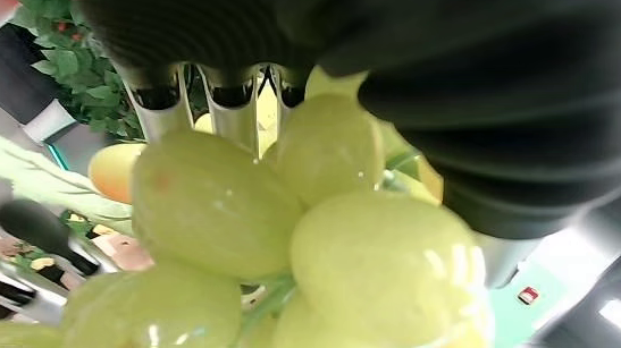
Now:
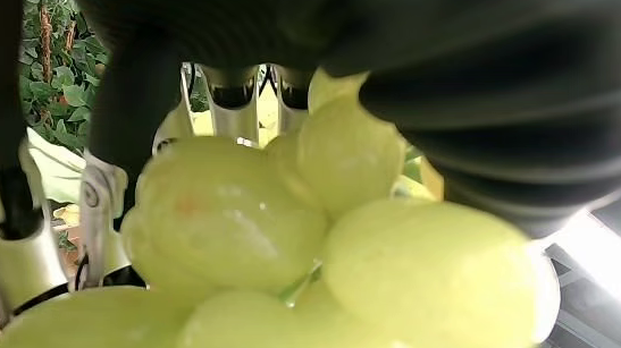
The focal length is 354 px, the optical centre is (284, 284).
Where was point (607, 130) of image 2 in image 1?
on the gripper
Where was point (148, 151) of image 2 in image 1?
hidden
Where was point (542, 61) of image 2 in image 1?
on the gripper
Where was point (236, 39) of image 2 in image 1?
on the gripper
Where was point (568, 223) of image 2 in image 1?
on the gripper
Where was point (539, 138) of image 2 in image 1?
on the gripper
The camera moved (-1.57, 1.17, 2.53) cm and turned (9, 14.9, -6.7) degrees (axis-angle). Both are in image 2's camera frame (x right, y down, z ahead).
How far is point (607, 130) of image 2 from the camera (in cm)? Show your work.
In image 1: it moves with the camera, so can't triangulate
Depth ≈ 5.0 cm
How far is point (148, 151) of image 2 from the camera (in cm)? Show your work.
In image 1: hidden, so can't triangulate
Depth ≈ 11.0 cm
